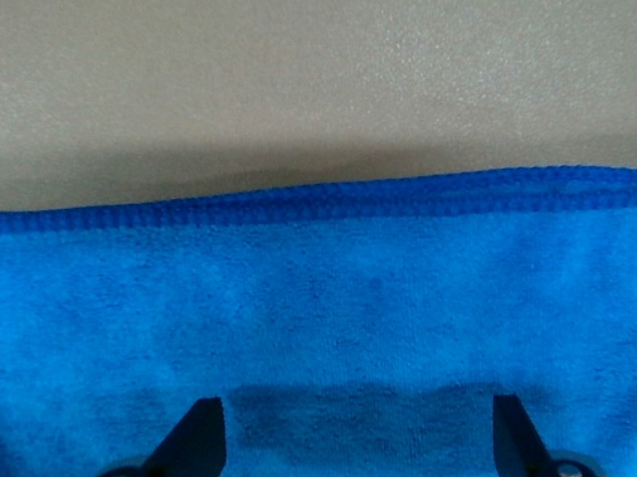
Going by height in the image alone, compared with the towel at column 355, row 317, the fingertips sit lower.
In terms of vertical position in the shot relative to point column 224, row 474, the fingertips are further up.
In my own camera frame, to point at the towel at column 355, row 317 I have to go up.
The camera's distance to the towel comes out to 0.147 m.
